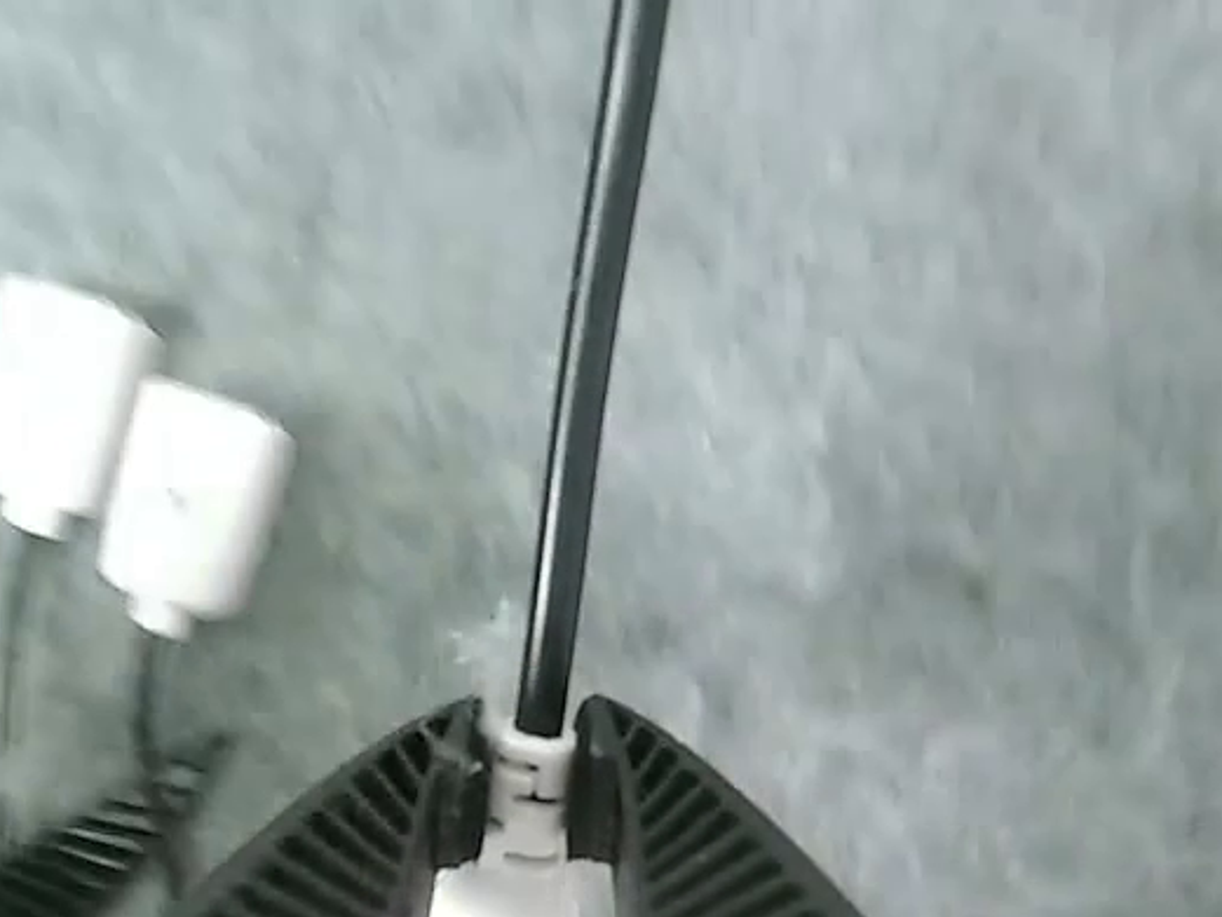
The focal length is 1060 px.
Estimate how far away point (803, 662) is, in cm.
26.6
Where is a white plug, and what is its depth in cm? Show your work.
Position in the image: (205, 463)
Edge pixels: (151, 632), (225, 400)
Size in pixels = √((225 − 151)² + (632 − 400)²) = 244 px
Actual size ≈ 6.1 cm
Distance from the camera = focal length × actual size / size in pixels = 1060 × 6.1 / 244 = 26.5 cm
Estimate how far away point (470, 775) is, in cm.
11.7
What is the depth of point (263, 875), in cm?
9.7
